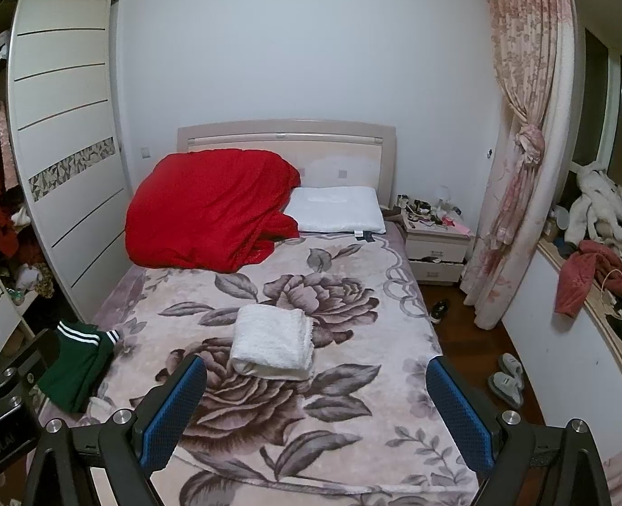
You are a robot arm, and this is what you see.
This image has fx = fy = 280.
Prompt: the depth at the spot at (130,136), in m? Reply in plain English.
Response: From the viewpoint of this photo, the spot at (130,136) is 1.55 m away.

Prompt: Tell me how far into the scene the spot at (508,201) sits, measured from the camera. Report lengths in m. Reply in plain English.
Response: Measured from the camera, the spot at (508,201) is 1.11 m away.

Prompt: How far off is the spot at (485,246) from whoever took this picture, in m? Reply in plain English.
Response: From where the picture was taken, the spot at (485,246) is about 1.41 m away.

